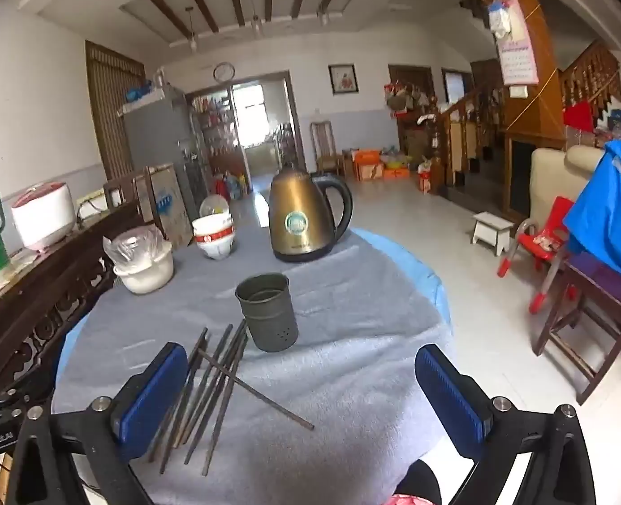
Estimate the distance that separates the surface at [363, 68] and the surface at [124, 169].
about 428.6 cm
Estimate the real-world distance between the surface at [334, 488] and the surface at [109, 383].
about 38.5 cm
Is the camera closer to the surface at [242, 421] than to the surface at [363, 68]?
yep
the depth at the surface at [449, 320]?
about 40.3 cm
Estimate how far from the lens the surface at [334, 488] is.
about 19.4 cm
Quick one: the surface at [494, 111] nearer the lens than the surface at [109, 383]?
nope
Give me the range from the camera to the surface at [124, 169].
about 246.1 cm
